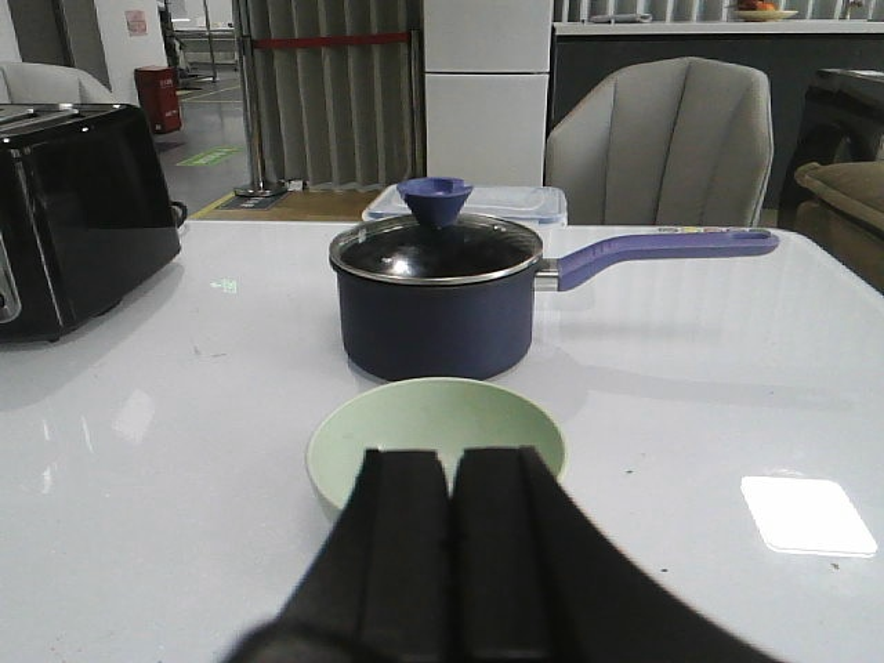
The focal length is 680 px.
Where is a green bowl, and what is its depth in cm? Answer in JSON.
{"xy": [435, 430], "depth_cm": 42.7}
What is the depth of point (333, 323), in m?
0.630
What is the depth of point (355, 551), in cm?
8.7
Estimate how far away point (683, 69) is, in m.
1.558
